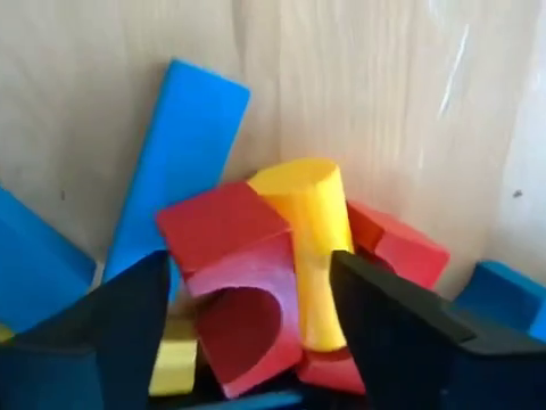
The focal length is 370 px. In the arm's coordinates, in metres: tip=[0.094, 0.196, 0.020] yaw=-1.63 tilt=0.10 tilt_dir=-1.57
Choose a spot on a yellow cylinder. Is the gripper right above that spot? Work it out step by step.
Yellow cylinder: at (312, 251)
Where the gripper would land: (255, 266)
Offset right in the image ≈ 0.016 m
Offset up in the image ≈ 0.005 m
Image right, in the arm's axes = (cos(yaw), sin(yaw)) = (cos(-1.63), sin(-1.63)) = (-0.059, -0.998)
Image up, in the arm's axes = (-sin(yaw), cos(yaw)) = (0.998, -0.059)
Move = offset right × image right + offset up × image up = 0.016 × (-0.059, -0.998) + 0.005 × (0.998, -0.059) = (0.004, -0.016) m
Target = tip + move = (0.094, 0.196) + (0.004, -0.016) = (0.098, 0.180) m
Distance to move = √(0.004² + (-0.016)²) = 0.016 m
Lined up (within 0.02 m)? 0.016 < 0.02, so yes
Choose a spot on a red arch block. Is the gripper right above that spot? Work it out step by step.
Red arch block: at (238, 308)
Where the gripper would land: (255, 266)
Offset right in the image ≈ -0.003 m
Offset up in the image ≈ -0.025 m
Image right, in the arm's axes = (cos(yaw), sin(yaw)) = (cos(-1.63), sin(-1.63)) = (-0.059, -0.998)
Image up, in the arm's axes = (-sin(yaw), cos(yaw)) = (0.998, -0.059)
Move = offset right × image right + offset up × image up = -0.003 × (-0.059, -0.998) + (-0.025) × (0.998, -0.059) = (-0.025, 0.004) m
Target = tip + move = (0.094, 0.196) + (-0.025, 0.004) = (0.069, 0.200) m
Distance to move = √((-0.025)² + 0.004²) = 0.025 m
Lined up (within 0.02 m)? 0.025 ≥ 0.02, so no
